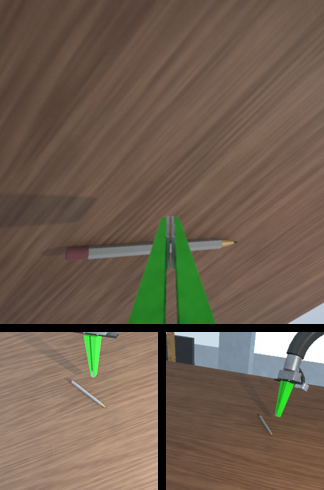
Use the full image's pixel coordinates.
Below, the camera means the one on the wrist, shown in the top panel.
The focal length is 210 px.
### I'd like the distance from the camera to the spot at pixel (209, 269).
20.6 centimetres.

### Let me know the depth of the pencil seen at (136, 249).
14.8 centimetres.

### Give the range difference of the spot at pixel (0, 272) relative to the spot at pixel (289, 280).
-15.0 centimetres.

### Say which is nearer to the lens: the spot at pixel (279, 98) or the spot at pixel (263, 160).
The spot at pixel (279, 98).

